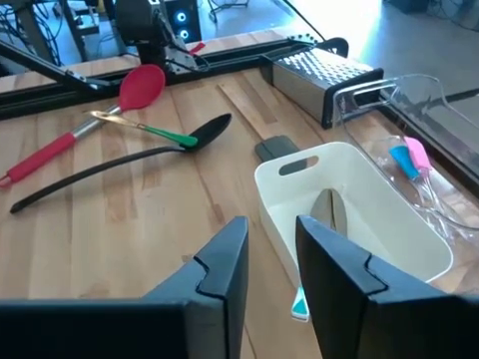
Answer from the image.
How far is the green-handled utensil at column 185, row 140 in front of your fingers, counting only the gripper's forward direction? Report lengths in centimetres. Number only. 41.7
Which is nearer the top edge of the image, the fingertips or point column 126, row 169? point column 126, row 169
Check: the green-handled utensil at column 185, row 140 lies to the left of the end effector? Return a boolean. true
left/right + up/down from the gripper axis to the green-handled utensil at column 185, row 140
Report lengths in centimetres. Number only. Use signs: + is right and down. -11.2, 7.4
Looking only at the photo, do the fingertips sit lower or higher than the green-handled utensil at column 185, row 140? lower
